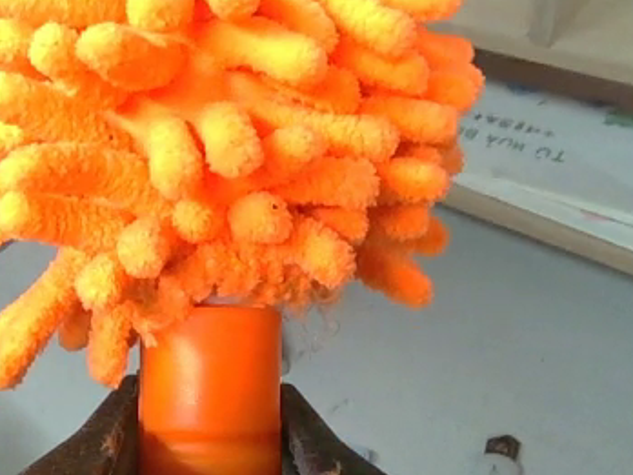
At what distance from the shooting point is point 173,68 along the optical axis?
0.358ft

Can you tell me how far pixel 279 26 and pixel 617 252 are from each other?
0.386 meters

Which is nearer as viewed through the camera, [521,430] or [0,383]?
[0,383]

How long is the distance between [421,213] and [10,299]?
0.606m

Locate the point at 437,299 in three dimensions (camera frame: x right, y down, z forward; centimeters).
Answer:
(9.6, 5.1, 59.4)

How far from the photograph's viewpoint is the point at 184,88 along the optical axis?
4.41 inches

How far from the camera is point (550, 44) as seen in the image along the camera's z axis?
1.256 ft

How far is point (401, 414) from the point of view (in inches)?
20.78

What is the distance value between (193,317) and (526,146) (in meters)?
0.419

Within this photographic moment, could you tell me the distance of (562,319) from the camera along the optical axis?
0.568 meters

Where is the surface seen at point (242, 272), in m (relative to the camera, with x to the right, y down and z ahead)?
(-0.012, 0.006, 0.114)

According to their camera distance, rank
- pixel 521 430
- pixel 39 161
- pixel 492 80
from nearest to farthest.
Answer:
1. pixel 39 161
2. pixel 521 430
3. pixel 492 80

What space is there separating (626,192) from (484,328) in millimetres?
157

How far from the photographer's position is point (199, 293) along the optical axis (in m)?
0.114

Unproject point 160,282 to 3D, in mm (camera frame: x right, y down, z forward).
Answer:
(-25, 7, 112)

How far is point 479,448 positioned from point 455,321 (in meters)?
0.109

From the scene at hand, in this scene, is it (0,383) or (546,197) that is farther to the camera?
(546,197)

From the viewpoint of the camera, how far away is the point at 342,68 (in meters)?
0.122

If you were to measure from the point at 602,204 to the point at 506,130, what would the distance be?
8.7cm

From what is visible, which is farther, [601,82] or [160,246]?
[601,82]

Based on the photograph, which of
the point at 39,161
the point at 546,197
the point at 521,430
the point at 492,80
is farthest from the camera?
the point at 492,80

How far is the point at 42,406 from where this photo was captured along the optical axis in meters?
0.564

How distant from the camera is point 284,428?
0.115 meters
